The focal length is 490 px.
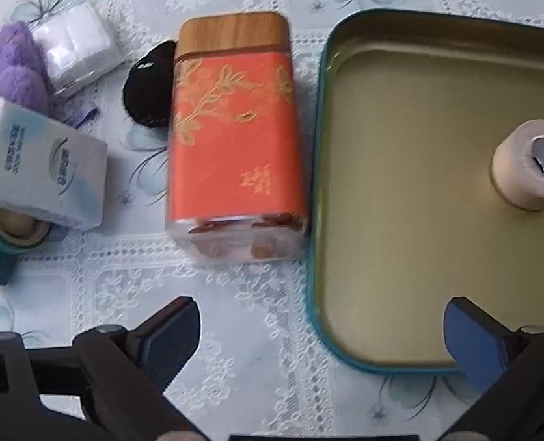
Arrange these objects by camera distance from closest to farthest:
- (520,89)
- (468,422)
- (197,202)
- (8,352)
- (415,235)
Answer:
1. (468,422)
2. (8,352)
3. (197,202)
4. (415,235)
5. (520,89)

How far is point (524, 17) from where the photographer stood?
1.031ft

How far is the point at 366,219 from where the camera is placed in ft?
0.885

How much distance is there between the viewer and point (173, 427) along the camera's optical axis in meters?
0.068

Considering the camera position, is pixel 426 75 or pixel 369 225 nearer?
pixel 369 225

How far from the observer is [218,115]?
0.226 m

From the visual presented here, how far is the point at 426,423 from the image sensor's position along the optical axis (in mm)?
232

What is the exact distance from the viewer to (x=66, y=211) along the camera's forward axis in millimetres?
250

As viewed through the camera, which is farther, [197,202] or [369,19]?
[369,19]

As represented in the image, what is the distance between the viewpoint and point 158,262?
0.272 m

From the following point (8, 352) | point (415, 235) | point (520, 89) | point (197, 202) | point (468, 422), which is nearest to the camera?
point (468, 422)

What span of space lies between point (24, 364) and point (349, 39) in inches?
10.59

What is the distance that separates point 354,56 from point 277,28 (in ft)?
0.251

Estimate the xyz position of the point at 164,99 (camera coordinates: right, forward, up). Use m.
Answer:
(-0.064, 0.273, 0.069)

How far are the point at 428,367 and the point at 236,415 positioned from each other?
10.2cm

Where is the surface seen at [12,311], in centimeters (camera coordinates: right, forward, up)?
(-16.2, 26.9, -5.8)

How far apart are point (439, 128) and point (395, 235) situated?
76 millimetres

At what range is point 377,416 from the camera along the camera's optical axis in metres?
0.236

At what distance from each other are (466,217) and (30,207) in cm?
24.3

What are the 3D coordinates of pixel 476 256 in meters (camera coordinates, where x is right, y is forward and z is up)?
(0.115, 0.258, -0.022)

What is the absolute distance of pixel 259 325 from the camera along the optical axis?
0.258 meters

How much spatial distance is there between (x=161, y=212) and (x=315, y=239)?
9.5 centimetres

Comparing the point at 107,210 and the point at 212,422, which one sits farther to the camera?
the point at 107,210
